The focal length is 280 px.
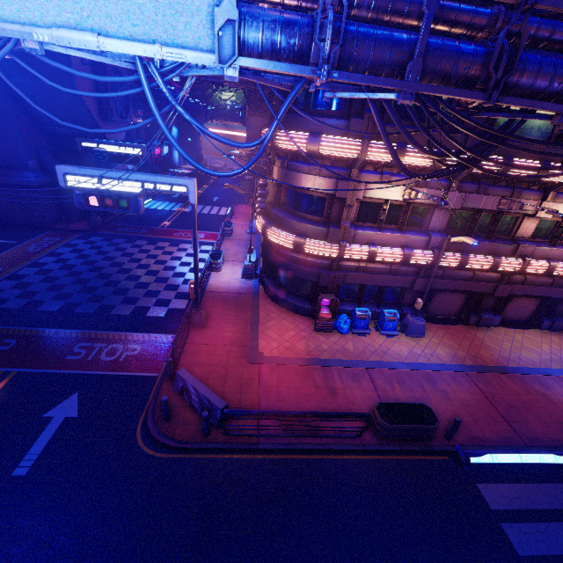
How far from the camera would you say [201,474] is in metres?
8.62

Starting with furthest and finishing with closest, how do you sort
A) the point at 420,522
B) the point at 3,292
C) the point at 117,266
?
1. the point at 117,266
2. the point at 3,292
3. the point at 420,522

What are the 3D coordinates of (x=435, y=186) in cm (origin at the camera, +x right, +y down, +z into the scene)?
(748, -465, 1371)

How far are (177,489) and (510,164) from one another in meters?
15.1

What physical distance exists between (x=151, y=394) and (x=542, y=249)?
2069cm

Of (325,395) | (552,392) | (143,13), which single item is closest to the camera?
(143,13)

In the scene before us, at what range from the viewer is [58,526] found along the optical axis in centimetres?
719

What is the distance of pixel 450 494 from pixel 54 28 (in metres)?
16.5

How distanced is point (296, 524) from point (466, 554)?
4640 mm

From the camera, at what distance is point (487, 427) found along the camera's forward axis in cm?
1101

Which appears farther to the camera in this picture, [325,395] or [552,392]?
[552,392]

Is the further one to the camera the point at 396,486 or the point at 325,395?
the point at 325,395

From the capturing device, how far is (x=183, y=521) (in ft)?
24.8

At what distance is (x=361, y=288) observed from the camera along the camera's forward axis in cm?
1639

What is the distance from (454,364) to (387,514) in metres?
8.51

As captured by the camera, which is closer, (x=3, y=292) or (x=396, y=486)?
(x=396, y=486)

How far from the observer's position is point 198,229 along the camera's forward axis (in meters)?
28.8

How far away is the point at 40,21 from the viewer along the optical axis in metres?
6.40

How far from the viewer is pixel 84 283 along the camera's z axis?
57.1 feet

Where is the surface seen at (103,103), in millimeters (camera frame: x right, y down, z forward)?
(-14406, -14406, 22766)

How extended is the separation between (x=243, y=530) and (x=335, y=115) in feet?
49.5

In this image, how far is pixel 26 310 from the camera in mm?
14523

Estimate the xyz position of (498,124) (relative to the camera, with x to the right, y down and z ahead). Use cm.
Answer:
(1000, -724, 1298)
